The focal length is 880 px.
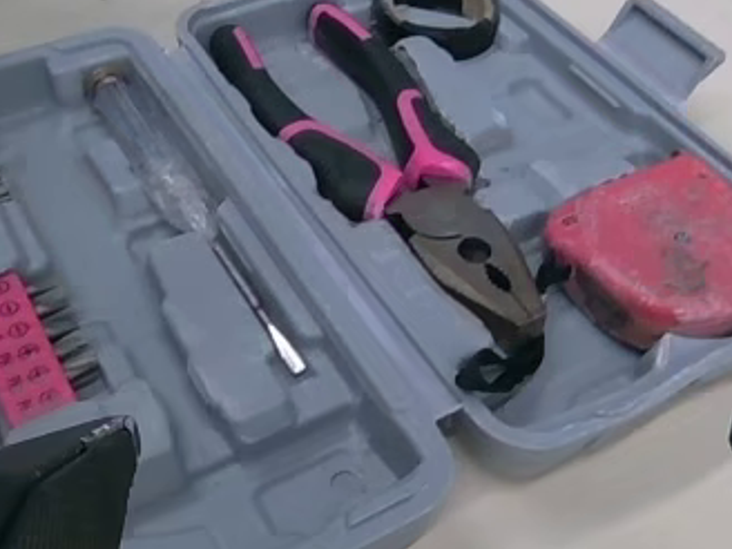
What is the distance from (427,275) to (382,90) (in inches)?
3.17

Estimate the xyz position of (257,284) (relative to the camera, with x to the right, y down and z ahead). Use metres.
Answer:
(-0.028, 0.003, 0.232)

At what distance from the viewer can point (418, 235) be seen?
0.240m

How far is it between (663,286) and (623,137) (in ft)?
0.243

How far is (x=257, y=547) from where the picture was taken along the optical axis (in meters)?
0.181

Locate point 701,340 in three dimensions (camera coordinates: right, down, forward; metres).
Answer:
(0.084, 0.017, 0.219)

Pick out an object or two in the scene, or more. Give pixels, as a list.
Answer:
- clear-handled screwdriver (204, 224)

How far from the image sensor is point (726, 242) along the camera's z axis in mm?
236

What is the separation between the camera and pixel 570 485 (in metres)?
0.201

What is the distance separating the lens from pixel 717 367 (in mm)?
212

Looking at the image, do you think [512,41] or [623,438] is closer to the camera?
[623,438]

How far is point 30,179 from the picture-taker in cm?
25.8

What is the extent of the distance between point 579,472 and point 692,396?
40 millimetres

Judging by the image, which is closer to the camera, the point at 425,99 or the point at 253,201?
the point at 253,201

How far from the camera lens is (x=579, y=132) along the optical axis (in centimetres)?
28.2

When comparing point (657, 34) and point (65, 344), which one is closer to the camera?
point (65, 344)

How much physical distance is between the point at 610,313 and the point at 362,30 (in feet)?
0.452

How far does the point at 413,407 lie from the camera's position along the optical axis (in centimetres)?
20.0
